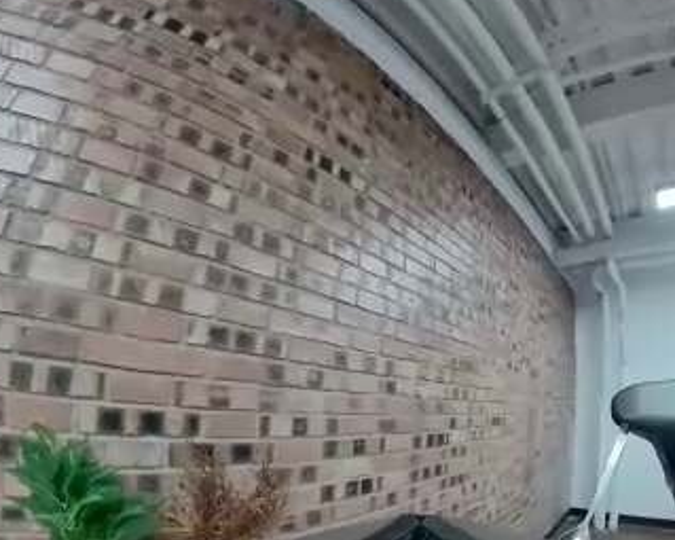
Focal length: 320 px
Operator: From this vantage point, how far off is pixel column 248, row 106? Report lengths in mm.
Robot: 842 mm
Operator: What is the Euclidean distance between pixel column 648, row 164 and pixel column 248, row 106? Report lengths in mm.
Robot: 2725 mm
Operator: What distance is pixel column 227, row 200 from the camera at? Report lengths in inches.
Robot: 29.6 in
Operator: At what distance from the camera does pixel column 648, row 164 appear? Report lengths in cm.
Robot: 180.6 cm
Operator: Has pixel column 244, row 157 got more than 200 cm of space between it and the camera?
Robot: no
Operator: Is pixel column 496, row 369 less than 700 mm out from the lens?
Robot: no
